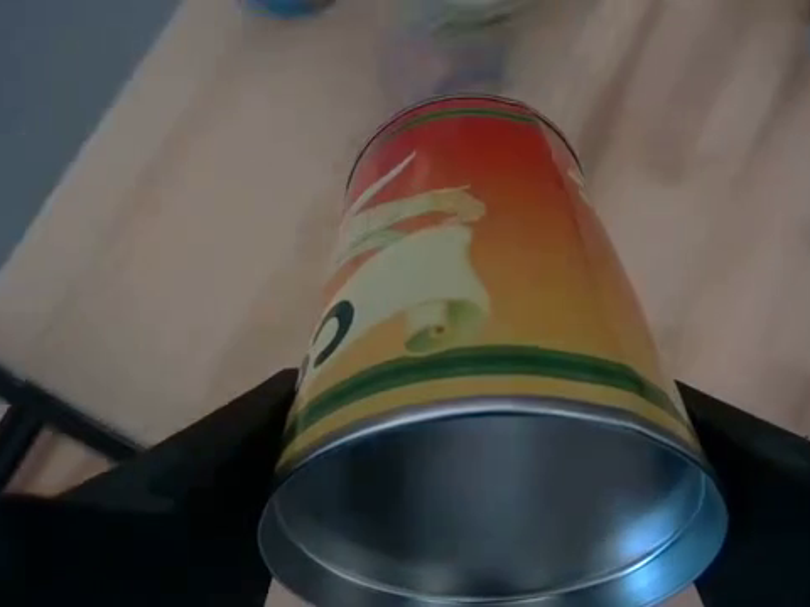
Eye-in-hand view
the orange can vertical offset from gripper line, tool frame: Down by 1.1 centimeters
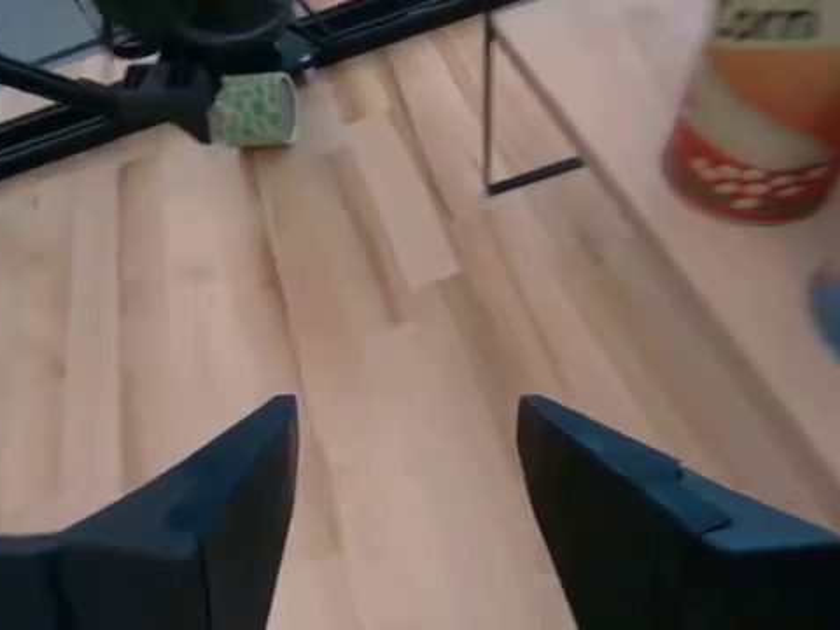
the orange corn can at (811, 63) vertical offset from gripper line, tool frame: Up by 6.9 centimeters
